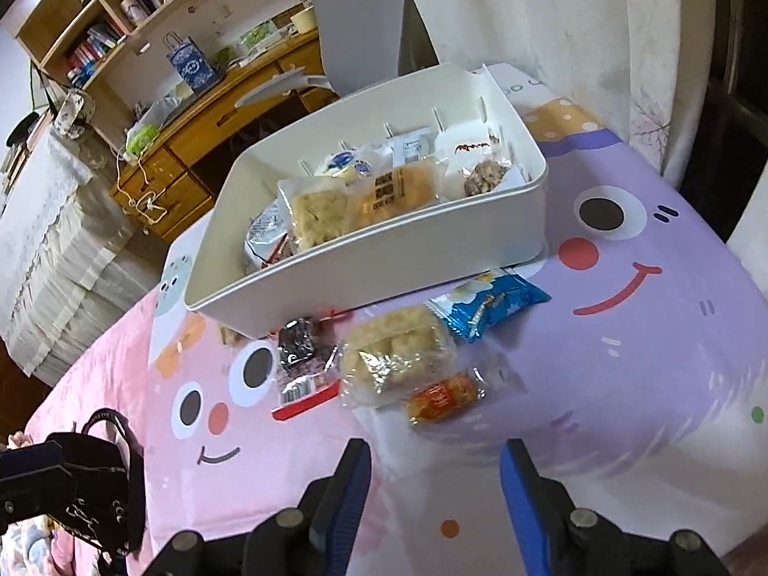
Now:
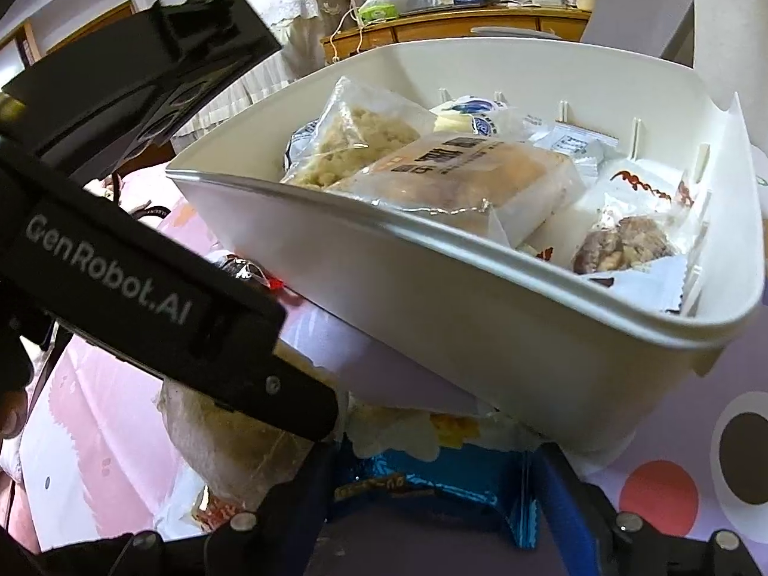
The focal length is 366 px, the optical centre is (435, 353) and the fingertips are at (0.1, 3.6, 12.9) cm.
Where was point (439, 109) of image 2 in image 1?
[321, 173]
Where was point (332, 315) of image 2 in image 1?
[376, 302]
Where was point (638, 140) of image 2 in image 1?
[440, 119]
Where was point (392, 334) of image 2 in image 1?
[418, 279]
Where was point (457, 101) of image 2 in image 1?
[325, 162]
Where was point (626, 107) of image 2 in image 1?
[423, 105]
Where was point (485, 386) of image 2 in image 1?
[479, 262]
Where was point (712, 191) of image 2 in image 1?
[500, 124]
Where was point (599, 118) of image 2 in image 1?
[410, 120]
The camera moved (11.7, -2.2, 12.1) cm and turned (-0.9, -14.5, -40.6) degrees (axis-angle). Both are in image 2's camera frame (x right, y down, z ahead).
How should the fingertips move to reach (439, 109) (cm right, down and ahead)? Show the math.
Same point in image 1: (321, 173)
Lens distortion: large, but it mostly cancels out here
With the camera's turn undone = (321, 173) rotated by (0.9, 14.5, 40.6) degrees = (555, 167)
Shift in x = 555 - 439 = 116 px
Pixels from centre = 555 - 435 = 120 px
Depth = (focal length * move right - pixels from centre * move ahead) / shift = (366 * 11.7 - 120 * 12.1) / 116 = (4282.2 - 1452) / 116 = 2830.2 / 116 = 24.4 cm
Right of the camera ~ 0.3 cm
Down from the camera ~ -19.3 cm
Offset = (right, down, depth) - fingertips = (0.3, -19.3, 24.4) - (0.1, 3.6, 12.9) = (0.2, -22.9, 11.5) cm
Between the fingers? no
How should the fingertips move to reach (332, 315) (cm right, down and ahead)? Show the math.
Same point in image 1: (376, 302)
Lens distortion: small
With the camera's turn undone = (376, 302) rotated by (0.9, 14.5, 40.6) degrees = (511, 302)
Shift in x = 511 - 332 = 179 px
Pixels from centre = 511 - 435 = 76 px
Depth = (focal length * move right - pixels from centre * move ahead) / shift = (366 * 11.7 - 76 * 12.1) / 179 = (4282.2 - 919.6) / 179 = 3362.6 / 179 = 18.8 cm
Right of the camera = (x - centre x) * depth / focal length = (332 - 435) * 18.8 / 366 = -5.3 cm
Down from the camera = (y - centre y) * depth / focal length = (315 - 353) * 18.8 / 366 = -2.0 cm
Offset = (right, down, depth) - fingertips = (-5.3, -2.0, 18.8) - (0.1, 3.6, 12.9) = (-5.4, -5.6, 5.9) cm
Between the fingers? no
